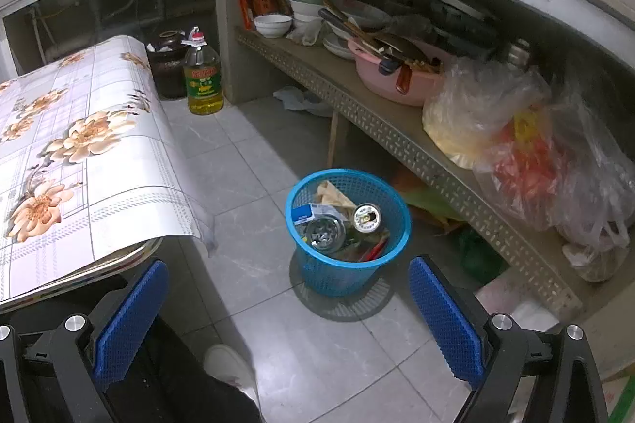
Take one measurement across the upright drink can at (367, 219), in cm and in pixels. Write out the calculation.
Real span ≈ 5.9 cm
Opposite edges: (367, 203), (367, 233)
Apparent span = 233 − 203 = 30 px
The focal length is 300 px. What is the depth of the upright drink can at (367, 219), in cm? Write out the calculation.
Distance from the camera = focal length × real span ÷ apparent span = 300 × 5.9 ÷ 30 = 59.0 cm
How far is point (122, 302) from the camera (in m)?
0.08
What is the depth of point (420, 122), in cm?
54.5
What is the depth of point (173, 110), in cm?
124.5
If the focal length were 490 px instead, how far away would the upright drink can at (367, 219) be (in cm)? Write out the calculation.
Distance from the camera = focal length × real span ÷ apparent span = 490 × 5.9 ÷ 30 = 96.4 cm
